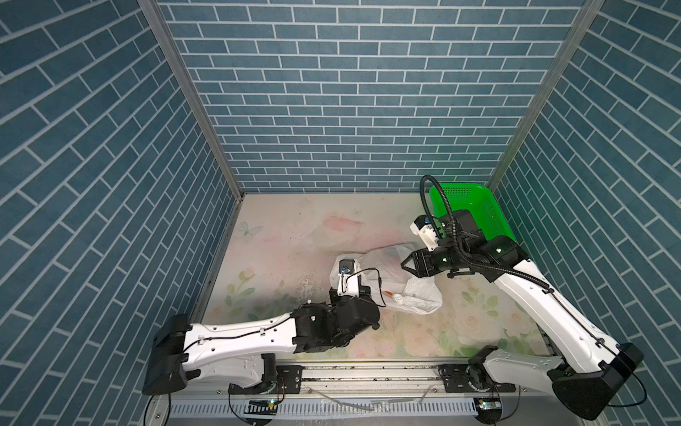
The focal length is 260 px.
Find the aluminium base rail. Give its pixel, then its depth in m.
(332, 395), 0.732 m
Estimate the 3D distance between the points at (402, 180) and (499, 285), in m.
0.795
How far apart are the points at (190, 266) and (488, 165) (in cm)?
126.0
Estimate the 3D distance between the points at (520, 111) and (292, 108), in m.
0.843
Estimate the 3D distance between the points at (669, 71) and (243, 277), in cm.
127.2
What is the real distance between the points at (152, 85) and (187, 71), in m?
0.144
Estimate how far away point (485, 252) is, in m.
0.484
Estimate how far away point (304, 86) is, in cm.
89.5
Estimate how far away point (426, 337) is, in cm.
83.6
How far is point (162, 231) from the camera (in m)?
0.775
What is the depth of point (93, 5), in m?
0.562
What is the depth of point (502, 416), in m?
0.701
